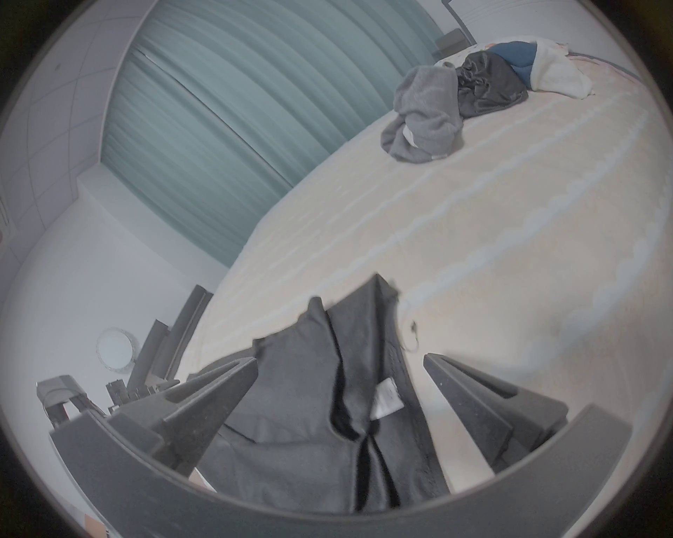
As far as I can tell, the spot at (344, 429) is 107 mm from the camera.
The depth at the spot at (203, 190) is 1456 mm.
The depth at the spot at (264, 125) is 1087 mm.
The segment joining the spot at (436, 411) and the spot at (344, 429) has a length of 68 mm.
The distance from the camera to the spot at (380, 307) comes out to 150 mm.
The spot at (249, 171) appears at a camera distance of 1343 mm.
